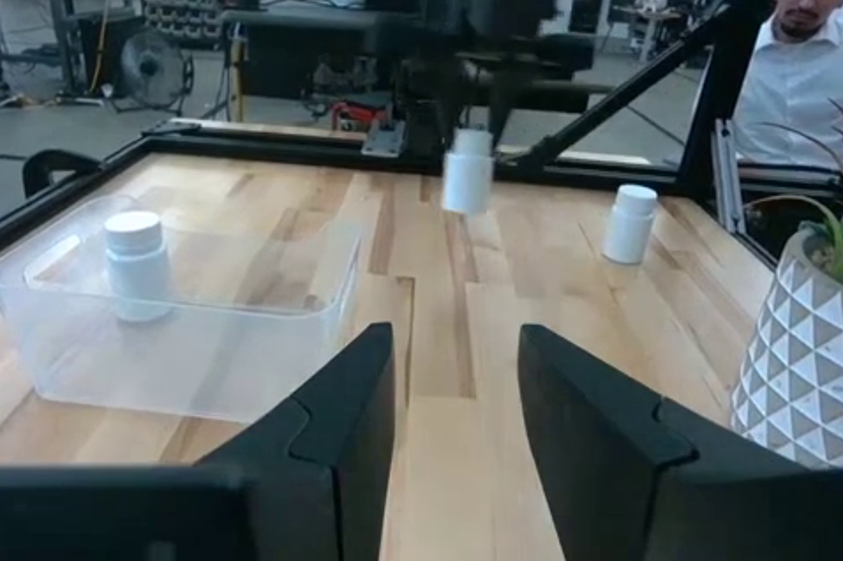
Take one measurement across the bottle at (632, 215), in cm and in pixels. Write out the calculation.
Actual size ≈ 7.6 cm
Endpoints: (620, 263), (640, 186)
Apparent size = sqrt((640 - 620)^2 + (263 - 186)^2) = 80 px
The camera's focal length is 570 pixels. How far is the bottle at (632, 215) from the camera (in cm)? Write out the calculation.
Distance = focal length * actual size / apparent size = 570 * 7.6 / 80 = 54.1 cm
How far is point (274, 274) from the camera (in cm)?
47.5
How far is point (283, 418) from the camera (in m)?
0.069
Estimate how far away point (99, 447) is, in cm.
30.3
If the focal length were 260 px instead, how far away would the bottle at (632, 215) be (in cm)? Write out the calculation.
Distance = focal length * actual size / apparent size = 260 * 7.6 / 80 = 24.7 cm
